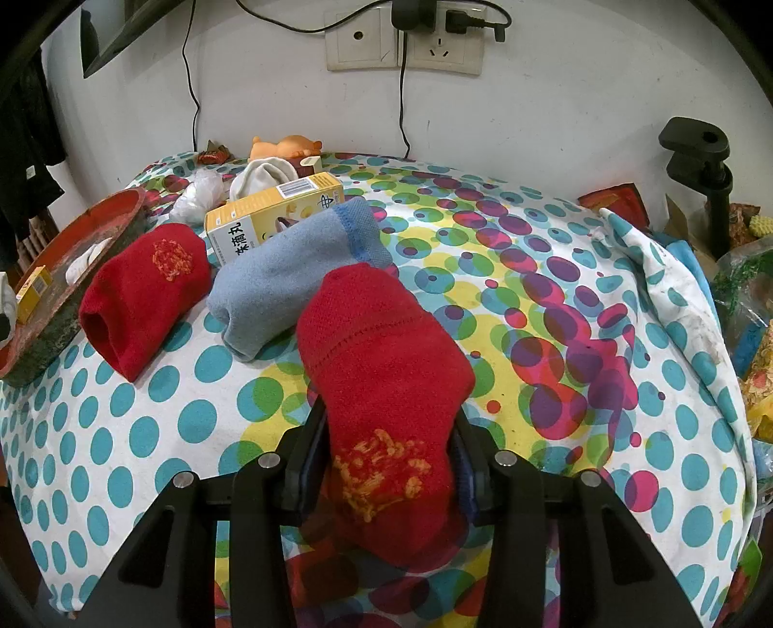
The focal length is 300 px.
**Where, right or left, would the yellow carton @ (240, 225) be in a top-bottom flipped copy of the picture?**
Left

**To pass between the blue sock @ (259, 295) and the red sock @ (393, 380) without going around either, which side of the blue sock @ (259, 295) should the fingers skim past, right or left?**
Right

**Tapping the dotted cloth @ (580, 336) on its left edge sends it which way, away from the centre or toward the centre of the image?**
Away from the centre

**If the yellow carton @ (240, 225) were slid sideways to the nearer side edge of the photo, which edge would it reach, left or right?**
Left

